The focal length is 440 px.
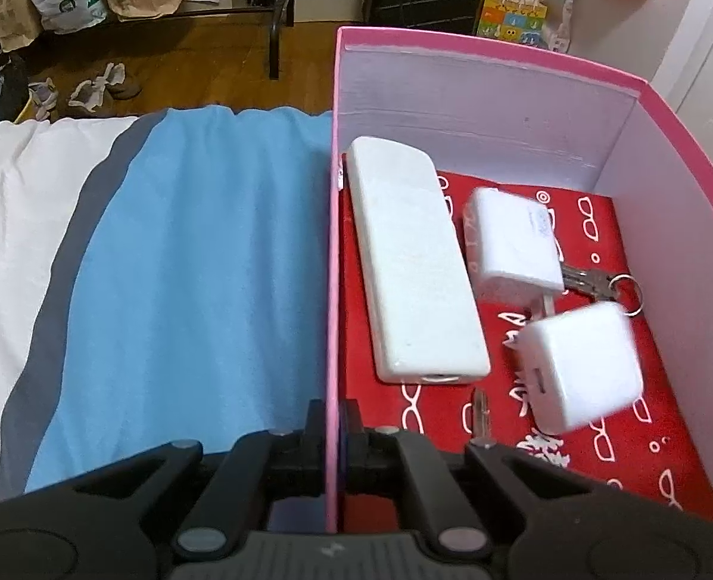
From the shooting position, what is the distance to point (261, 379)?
0.220 metres

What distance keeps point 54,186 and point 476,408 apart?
1.086 feet

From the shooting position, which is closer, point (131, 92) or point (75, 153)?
point (75, 153)

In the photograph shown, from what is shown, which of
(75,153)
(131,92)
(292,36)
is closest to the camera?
(75,153)

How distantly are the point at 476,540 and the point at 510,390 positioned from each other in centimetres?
16.8

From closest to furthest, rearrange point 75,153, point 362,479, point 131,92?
point 362,479
point 75,153
point 131,92

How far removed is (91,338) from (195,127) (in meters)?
0.198

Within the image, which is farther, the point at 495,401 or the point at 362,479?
the point at 495,401

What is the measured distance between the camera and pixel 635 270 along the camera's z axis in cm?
26.7

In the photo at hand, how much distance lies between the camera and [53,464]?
177 mm

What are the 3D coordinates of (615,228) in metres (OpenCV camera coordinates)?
(0.191, -0.047, 0.287)

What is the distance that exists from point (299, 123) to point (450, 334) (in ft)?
0.761

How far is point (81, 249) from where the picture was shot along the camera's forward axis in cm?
25.1

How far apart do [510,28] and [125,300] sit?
165.6 cm

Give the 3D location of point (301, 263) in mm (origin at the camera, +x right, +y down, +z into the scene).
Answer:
(-33, -16, 265)

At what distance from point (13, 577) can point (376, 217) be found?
0.662 ft

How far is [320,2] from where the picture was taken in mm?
1325

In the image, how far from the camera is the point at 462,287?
0.213 m

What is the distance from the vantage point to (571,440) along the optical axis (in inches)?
7.94

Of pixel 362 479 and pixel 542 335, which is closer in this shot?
pixel 362 479

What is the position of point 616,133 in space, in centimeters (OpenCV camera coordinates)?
(18.6, -11.2, 26.6)

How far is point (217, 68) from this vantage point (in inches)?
45.85

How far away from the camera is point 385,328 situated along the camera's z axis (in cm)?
19.0
